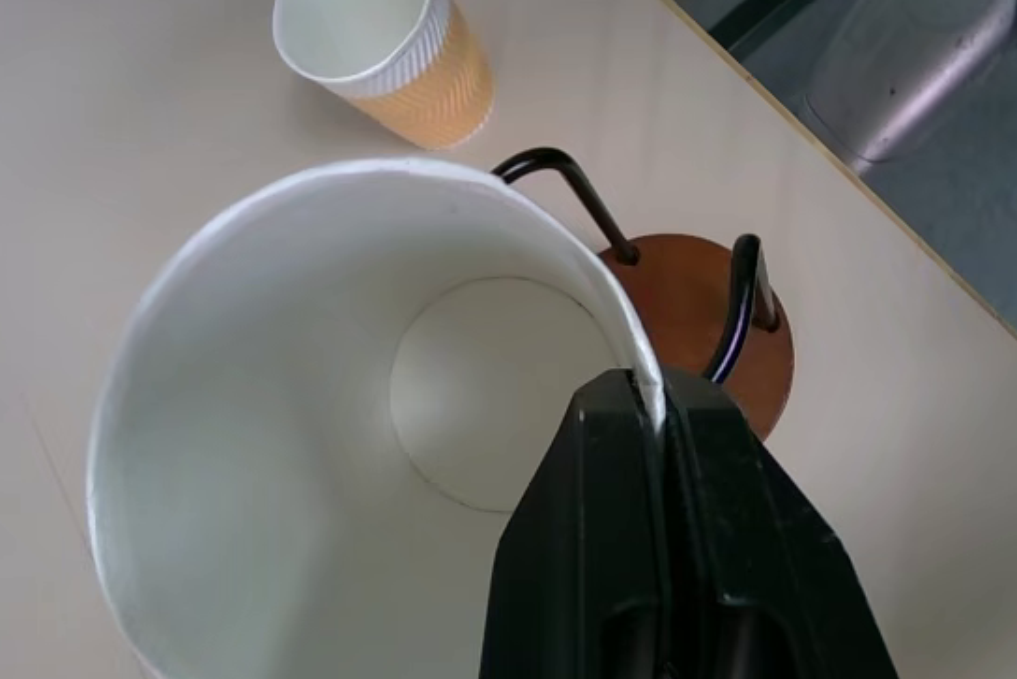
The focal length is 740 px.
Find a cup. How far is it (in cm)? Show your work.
Location: (423, 79)
Endpoints: (310, 80), (452, 4)
Size in the image = sqrt((452 - 310)^2 + (80 - 4)^2) = 161 px
True size ≈ 6.2 cm
Distance from the camera = focal length * true size / size in the image = 740 * 6.2 / 161 = 28.5 cm
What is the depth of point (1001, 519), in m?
0.271
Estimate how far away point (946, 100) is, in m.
0.435
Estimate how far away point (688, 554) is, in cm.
6.4
